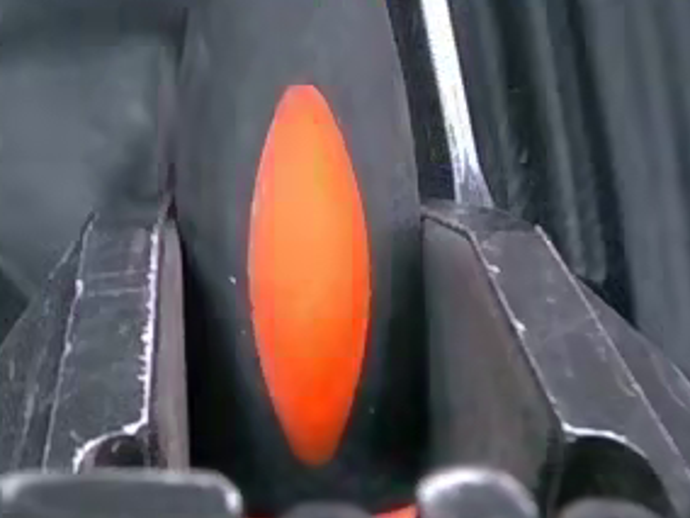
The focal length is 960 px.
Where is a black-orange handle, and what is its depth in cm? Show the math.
Location: (297, 178)
Edge pixels: (181, 97), (404, 84)
Apparent span = sqrt((404 - 181)**2 + (97 - 84)**2) = 223 px
Actual span ~ 2.0 cm
Distance = focal length * actual span / apparent span = 960 * 2.0 / 223 = 8.6 cm
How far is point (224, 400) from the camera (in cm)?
8.1
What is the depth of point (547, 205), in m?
0.129
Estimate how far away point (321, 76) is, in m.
0.082
